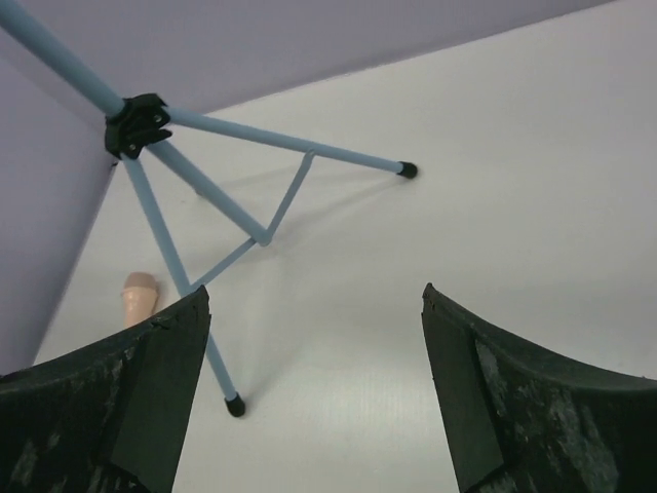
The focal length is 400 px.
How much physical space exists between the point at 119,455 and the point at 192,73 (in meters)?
0.738

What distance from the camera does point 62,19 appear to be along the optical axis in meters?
0.635

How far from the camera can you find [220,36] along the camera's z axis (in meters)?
0.631

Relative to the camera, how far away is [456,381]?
11.1 cm

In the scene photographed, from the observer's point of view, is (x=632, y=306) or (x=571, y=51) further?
(x=571, y=51)

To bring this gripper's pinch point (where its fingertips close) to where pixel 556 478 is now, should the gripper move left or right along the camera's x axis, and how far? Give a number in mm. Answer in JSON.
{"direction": "right", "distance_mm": 44}

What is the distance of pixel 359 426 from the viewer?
0.405 m

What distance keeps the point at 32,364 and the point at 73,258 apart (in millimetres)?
203

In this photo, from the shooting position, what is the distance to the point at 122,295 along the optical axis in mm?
572

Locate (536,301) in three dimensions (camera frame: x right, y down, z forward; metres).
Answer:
(0.200, 0.051, 0.390)

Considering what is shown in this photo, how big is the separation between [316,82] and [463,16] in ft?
0.814

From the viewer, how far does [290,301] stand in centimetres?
50.7

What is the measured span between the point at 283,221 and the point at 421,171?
0.656 feet

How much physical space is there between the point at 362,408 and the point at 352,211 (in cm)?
24.4

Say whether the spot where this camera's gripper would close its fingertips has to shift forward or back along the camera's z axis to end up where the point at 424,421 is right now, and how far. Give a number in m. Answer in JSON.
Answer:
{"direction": "forward", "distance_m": 0.234}

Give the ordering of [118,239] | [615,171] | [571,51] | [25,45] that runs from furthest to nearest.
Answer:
[118,239], [571,51], [615,171], [25,45]

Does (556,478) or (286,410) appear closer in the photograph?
(556,478)

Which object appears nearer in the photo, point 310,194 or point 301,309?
point 301,309

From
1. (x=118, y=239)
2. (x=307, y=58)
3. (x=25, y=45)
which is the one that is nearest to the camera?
(x=25, y=45)

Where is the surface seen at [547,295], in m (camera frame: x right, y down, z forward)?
(0.210, 0.045, 0.388)

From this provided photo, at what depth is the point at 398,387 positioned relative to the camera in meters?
0.407

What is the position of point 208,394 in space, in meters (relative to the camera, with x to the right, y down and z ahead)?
(-0.151, 0.180, 0.494)

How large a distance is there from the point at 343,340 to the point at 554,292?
22.2 cm

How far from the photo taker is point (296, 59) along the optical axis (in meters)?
0.653

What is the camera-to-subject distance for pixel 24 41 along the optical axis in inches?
10.61

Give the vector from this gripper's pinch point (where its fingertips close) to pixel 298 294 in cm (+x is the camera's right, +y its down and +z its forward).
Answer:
(-3.6, 3.7, 35.8)

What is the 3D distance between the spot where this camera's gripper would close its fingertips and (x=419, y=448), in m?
0.295
